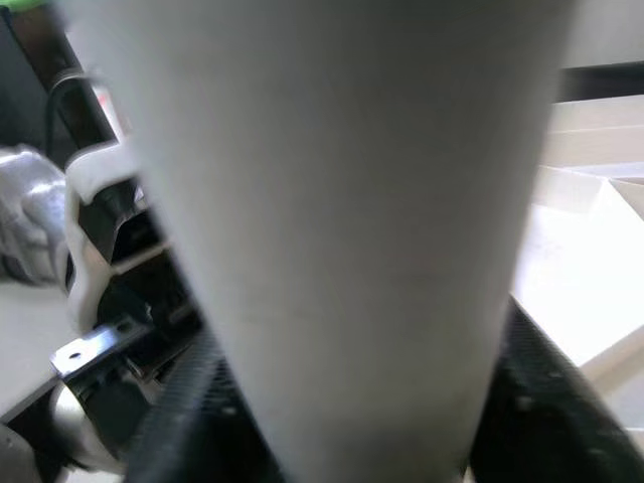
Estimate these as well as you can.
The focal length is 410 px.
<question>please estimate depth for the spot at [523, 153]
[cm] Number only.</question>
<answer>4.8</answer>
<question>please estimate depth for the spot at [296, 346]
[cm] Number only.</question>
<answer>6.1</answer>
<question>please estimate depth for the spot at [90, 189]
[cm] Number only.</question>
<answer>13.1</answer>
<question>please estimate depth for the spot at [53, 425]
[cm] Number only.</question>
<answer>21.7</answer>
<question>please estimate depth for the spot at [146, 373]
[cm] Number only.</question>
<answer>15.3</answer>
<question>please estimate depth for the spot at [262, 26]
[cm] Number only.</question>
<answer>4.0</answer>
